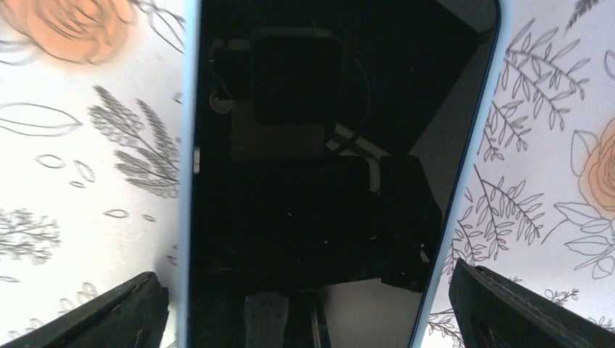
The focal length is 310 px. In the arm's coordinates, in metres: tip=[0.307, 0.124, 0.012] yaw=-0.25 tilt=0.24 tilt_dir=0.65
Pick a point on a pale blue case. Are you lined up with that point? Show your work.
Pale blue case: pixel (187, 178)
Going straight down, the gripper lands at: (312, 278)
Offset right in the image ≈ -0.036 m
Offset up in the image ≈ 0.035 m
Image right, in the arm's axes = (cos(yaw), sin(yaw)) = (cos(-0.25), sin(-0.25)) = (0.969, -0.247)
Image up, in the arm's axes = (-sin(yaw), cos(yaw)) = (0.247, 0.969)
Move = offset right × image right + offset up × image up = -0.036 × (0.969, -0.247) + 0.035 × (0.247, 0.969) = (-0.026, 0.043) m
Target = tip + move = (0.307, 0.124) + (-0.026, 0.043) = (0.281, 0.167) m
Length of the move = √((-0.026)² + 0.043²) = 0.050 m
Lined up (within 0.02 m)? 0.050 ≥ 0.02, so no
